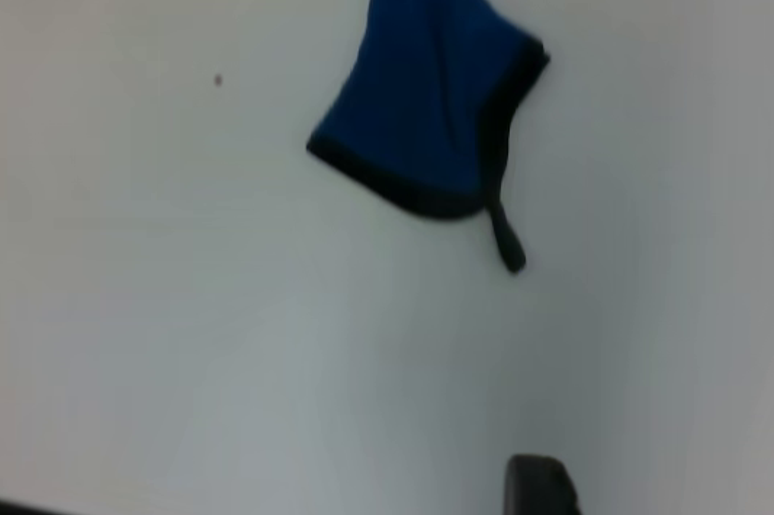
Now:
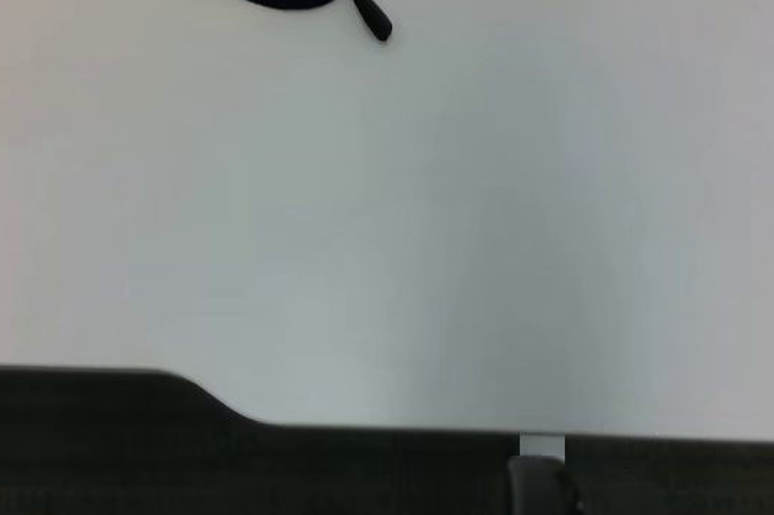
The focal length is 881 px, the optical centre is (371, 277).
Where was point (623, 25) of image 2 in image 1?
[766, 305]
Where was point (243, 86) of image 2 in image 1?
[361, 292]
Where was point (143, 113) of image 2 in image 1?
[254, 303]
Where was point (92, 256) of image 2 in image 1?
[181, 446]
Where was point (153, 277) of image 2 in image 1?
[237, 480]
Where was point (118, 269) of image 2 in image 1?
[204, 464]
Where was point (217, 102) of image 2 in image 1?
[331, 305]
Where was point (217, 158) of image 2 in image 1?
[321, 366]
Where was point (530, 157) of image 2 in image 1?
[636, 430]
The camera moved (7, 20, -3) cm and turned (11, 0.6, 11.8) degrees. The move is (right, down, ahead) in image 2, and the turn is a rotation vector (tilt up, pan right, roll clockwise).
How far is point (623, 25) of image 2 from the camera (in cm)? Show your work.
In image 1: (766, 305)
Lens distortion: small
With the camera's turn undone = (766, 305) rotated by (-11, -0.6, -11.8) degrees = (776, 393)
Shift in y = 393 − 25 = 368 px
Pixels from centre = 393 − 277 = 116 px
Depth = (focal length × move down − pixels from centre × move ahead) ÷ shift = (881 × 20 − 116 × (-3)) ÷ 368 = (17620 − (-348)) ÷ 368 = 17968 ÷ 368 = 48.8 cm
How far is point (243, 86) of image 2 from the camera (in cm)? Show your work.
In image 1: (361, 292)
Lens distortion: small
With the camera's turn undone = (361, 292) rotated by (-11, -0.6, -11.8) degrees = (373, 465)
Shift in y = 465 − 86 = 379 px
Pixels from centre = 465 − 277 = 188 px
Depth = (focal length × move down − pixels from centre × move ahead) ÷ shift = (881 × 20 − 188 × (-3)) ÷ 379 = (17620 − (-564)) ÷ 379 = 18184 ÷ 379 = 48.0 cm
